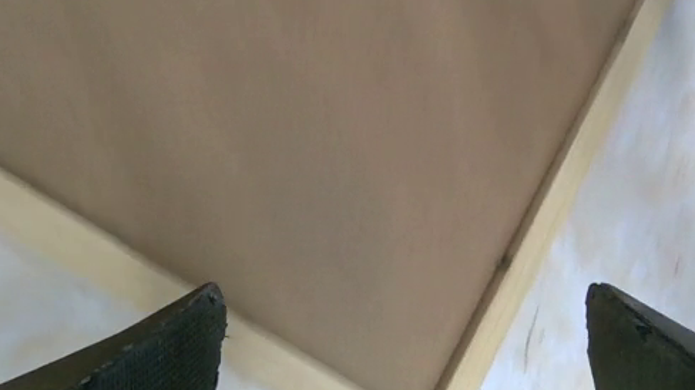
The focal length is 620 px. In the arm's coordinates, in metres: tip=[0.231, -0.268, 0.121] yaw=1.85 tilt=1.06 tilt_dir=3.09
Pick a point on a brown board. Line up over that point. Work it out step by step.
Brown board: at (272, 64)
Spot straight below the gripper: (277, 293)
Error right in the image ≈ -0.006 m
Error up in the image ≈ 0.088 m
Image right, in the arm's axes = (cos(yaw), sin(yaw)) = (cos(1.85), sin(1.85)) = (-0.276, 0.961)
Image up, in the arm's axes = (-sin(yaw), cos(yaw)) = (-0.961, -0.276)
Move = error right * image right + error up * image up = -0.006 * (-0.276, 0.961) + 0.088 * (-0.961, -0.276) = (-0.083, -0.030) m
Target = tip + move = (0.231, -0.268) + (-0.083, -0.030) = (0.148, -0.298) m
Distance to move = sqrt((-0.083)^2 + (-0.030)^2) = 0.088 m
Lined up before the move (within 0.02 m)? 0.088 >= 0.02, so no
